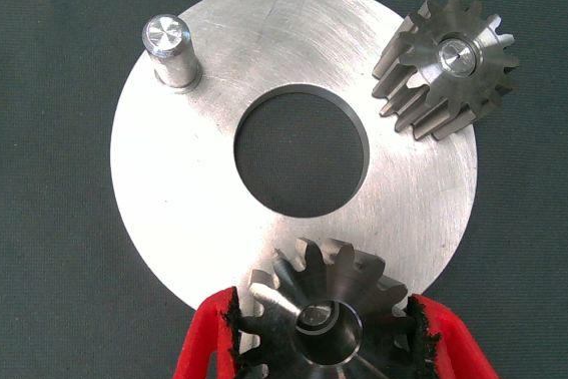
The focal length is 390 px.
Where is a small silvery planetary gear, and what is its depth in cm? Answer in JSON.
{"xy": [444, 66], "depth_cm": 12.2}
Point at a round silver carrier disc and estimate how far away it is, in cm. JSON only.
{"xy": [272, 37], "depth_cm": 14.5}
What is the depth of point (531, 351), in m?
0.150
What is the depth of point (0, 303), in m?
0.131
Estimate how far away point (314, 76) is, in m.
0.146
